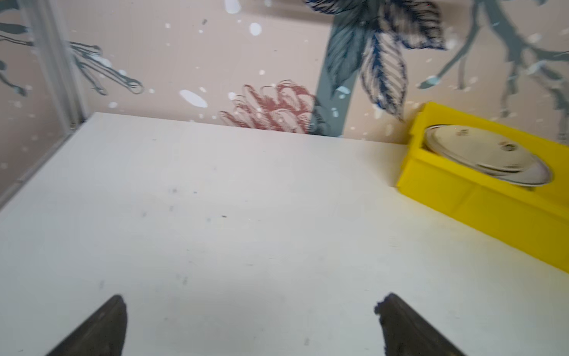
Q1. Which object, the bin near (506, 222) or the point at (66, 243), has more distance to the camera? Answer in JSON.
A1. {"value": "bin near (506, 222)"}

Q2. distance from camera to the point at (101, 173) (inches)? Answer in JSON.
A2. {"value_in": 16.3}

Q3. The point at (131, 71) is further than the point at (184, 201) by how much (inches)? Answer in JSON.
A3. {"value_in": 3.9}

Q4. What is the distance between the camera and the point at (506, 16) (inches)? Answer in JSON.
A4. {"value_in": 21.3}

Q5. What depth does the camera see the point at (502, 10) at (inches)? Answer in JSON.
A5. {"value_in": 21.0}

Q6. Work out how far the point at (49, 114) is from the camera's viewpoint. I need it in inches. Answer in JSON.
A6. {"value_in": 18.8}

